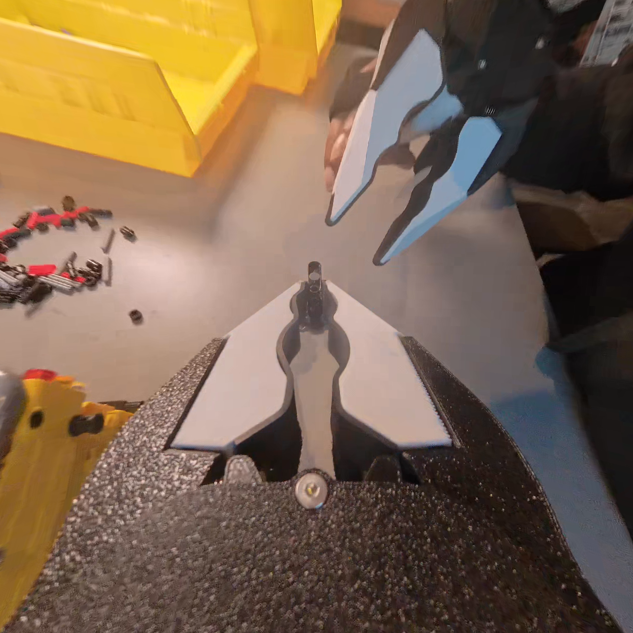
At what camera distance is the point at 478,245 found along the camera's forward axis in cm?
29.7

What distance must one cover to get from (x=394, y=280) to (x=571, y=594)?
0.232 meters

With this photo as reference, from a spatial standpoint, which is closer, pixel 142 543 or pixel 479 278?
pixel 142 543

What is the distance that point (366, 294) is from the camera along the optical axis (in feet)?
0.814

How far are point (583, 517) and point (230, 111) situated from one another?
453 mm

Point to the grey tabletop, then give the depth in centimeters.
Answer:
(239,211), 27.4 centimeters

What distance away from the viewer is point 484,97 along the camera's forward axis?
154 millimetres

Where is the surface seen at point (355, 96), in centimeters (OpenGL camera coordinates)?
(2.3, 12.9, -16.2)

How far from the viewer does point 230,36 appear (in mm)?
330

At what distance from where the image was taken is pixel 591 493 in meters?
0.193

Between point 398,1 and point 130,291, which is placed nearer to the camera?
point 130,291

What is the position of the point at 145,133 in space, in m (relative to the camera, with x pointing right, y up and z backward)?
(-0.150, 0.161, -0.246)

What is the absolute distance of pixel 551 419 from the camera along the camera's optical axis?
0.215 m

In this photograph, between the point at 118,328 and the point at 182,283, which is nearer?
the point at 118,328

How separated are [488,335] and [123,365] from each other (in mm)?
288

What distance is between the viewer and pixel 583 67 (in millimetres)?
264

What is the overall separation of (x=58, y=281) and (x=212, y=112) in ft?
0.645

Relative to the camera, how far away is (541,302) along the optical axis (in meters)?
0.270
